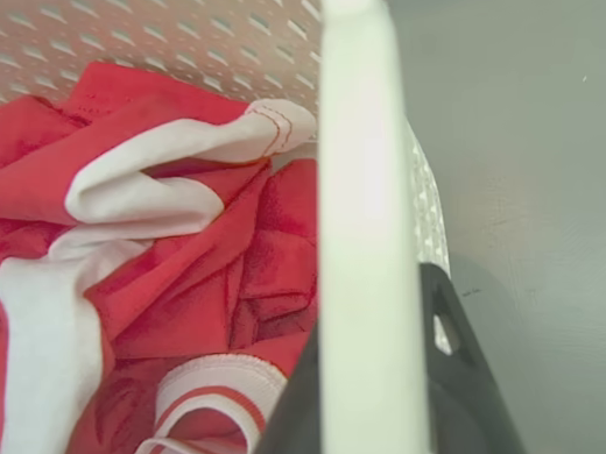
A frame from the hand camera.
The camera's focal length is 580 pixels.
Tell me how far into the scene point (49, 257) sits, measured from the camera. 19.1 cm
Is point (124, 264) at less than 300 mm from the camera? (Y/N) Y
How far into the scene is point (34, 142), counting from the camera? 21.0 cm
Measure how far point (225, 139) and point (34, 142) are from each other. 6.3 cm
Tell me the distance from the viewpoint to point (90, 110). 21.4 cm
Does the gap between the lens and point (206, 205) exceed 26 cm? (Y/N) N
